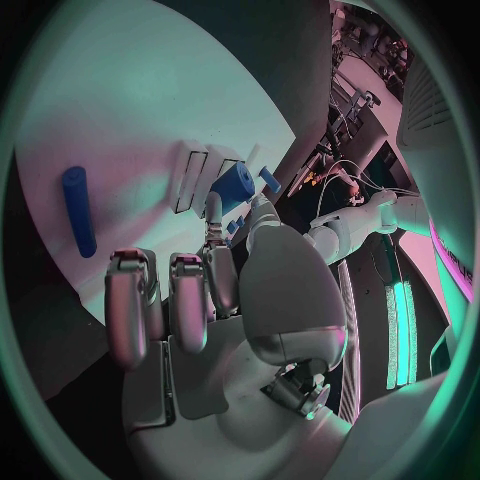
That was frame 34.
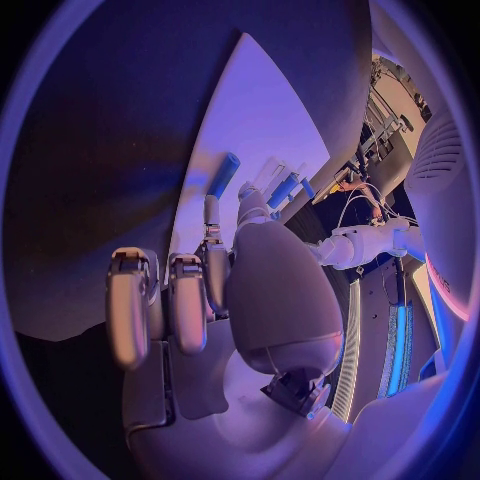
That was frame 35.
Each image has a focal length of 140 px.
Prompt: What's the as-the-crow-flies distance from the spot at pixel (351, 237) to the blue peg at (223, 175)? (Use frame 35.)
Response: The blue peg at (223, 175) lies at a distance from the spot at pixel (351, 237) of about 17.3 inches.

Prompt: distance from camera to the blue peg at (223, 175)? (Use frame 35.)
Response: Along the camera's viewing axis, the blue peg at (223, 175) is 4.5 inches out.

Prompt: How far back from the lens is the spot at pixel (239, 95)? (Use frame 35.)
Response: The spot at pixel (239, 95) sits 2.9 inches from the camera.

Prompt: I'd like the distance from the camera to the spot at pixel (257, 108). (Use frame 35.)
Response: The camera depth at the spot at pixel (257, 108) is 3.5 inches.

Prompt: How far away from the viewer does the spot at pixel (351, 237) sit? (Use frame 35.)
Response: Looking through the camera, the spot at pixel (351, 237) is about 13.2 inches away.

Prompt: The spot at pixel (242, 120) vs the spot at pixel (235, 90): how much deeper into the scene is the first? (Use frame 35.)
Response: The additional distance from the camera to the spot at pixel (242, 120), beyond the spot at pixel (235, 90), is 0.9 inches.

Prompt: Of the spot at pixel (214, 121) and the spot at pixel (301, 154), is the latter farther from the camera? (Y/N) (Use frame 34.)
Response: Y

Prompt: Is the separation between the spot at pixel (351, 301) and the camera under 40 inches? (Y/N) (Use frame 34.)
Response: N

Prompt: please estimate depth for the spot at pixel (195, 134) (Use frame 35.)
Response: The camera is separated from the spot at pixel (195, 134) by 3.3 inches.

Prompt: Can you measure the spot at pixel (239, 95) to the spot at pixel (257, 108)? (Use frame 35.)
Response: In the real scene, the spot at pixel (239, 95) and the spot at pixel (257, 108) are separated by 0.9 inches, point to point.

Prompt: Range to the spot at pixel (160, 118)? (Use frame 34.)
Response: The distance between the camera and the spot at pixel (160, 118) comes out to 2.5 inches.

